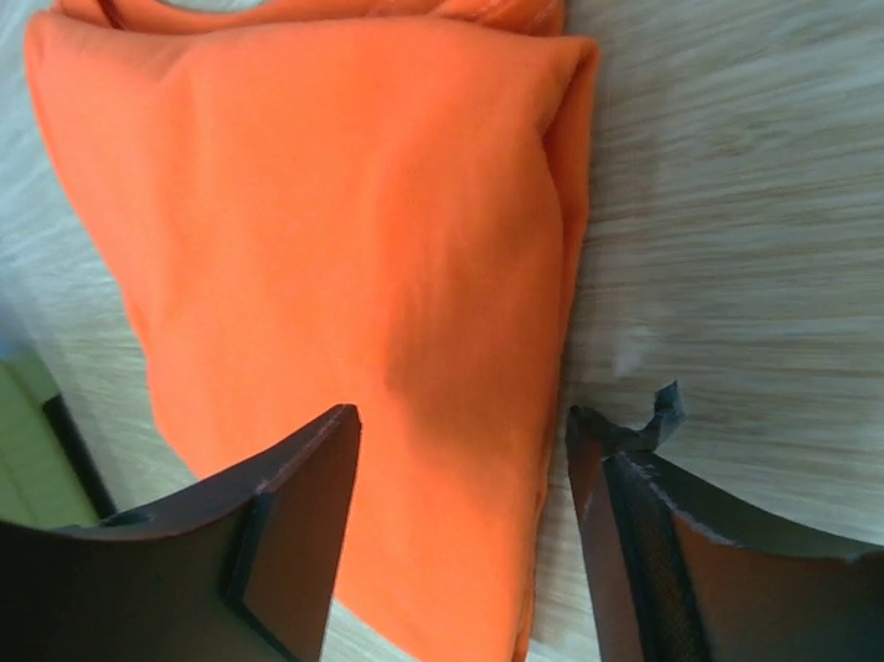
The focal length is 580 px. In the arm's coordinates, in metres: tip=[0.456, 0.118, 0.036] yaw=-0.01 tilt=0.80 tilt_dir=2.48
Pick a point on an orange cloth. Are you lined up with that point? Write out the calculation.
Orange cloth: pixel (334, 212)
Going straight down, the gripper lands at: (461, 420)
Offset right in the picture ≈ -0.037 m
Offset up in the picture ≈ 0.051 m
Picture right, in the arm's axes = (cos(yaw), sin(yaw)) = (cos(-0.01), sin(-0.01)) = (1.000, -0.010)
Picture up, in the arm's axes = (-sin(yaw), cos(yaw)) = (0.010, 1.000)
Move = offset right · picture right + offset up · picture up = -0.037 · (1.000, -0.010) + 0.051 · (0.010, 1.000) = (-0.036, 0.051) m
New position = tip + move = (0.456, 0.118) + (-0.036, 0.051) = (0.420, 0.169) m
Length of the move = √((-0.036)² + 0.051²) = 0.062 m
Lined up (within 0.02 m)? 0.062 ≥ 0.02, so no
